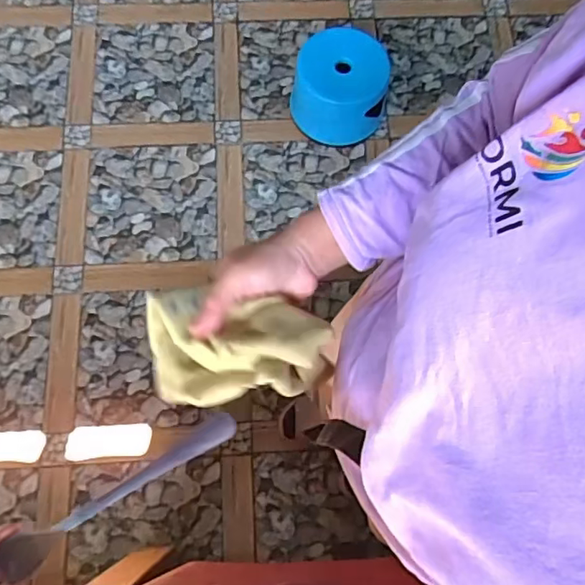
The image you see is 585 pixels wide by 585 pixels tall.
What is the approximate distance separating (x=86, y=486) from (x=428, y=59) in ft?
4.92

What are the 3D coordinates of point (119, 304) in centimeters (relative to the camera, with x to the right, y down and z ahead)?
(-42.3, 3.0, 135.9)

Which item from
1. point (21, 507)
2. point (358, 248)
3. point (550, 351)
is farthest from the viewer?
point (21, 507)

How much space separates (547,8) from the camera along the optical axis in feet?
5.91

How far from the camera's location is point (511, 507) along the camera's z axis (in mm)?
248

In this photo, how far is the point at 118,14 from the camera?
162.9 centimetres

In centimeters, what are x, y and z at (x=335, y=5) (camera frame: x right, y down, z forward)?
(13.3, -88.8, 171.9)

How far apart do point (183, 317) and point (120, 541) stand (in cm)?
100.4

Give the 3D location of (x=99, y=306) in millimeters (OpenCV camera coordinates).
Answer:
(-470, 33, 1355)

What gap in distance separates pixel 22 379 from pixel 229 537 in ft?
1.96

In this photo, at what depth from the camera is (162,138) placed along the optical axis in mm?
1499

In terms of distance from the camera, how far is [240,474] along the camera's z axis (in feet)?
4.12

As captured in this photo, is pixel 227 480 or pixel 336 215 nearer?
pixel 336 215

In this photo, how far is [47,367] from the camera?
51.36 inches

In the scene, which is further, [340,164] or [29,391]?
[340,164]

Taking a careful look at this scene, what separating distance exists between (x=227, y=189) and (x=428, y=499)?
1264mm

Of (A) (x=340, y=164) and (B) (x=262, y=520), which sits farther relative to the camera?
(A) (x=340, y=164)

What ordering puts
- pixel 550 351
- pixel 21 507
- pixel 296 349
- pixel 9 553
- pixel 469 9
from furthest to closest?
pixel 469 9
pixel 21 507
pixel 296 349
pixel 9 553
pixel 550 351

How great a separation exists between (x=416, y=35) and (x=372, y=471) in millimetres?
1674

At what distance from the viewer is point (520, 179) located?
0.875ft

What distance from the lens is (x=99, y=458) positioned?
124.7cm

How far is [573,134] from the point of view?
0.812ft

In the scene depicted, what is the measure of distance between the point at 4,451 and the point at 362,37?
1.34 meters
